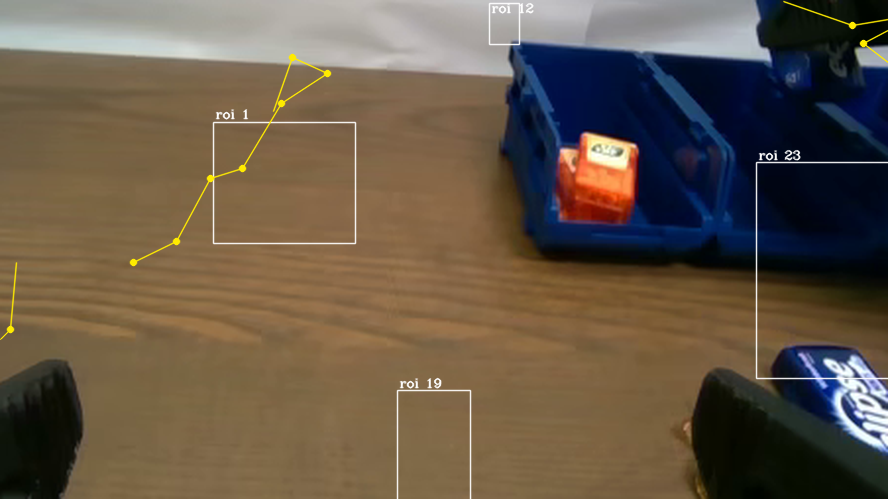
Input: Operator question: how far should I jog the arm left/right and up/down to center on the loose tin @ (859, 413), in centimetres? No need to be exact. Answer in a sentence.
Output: Jog 20 centimetres to the right and 14 centimetres down.
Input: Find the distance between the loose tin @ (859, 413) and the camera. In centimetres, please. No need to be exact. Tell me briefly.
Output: 28 centimetres from the camera.
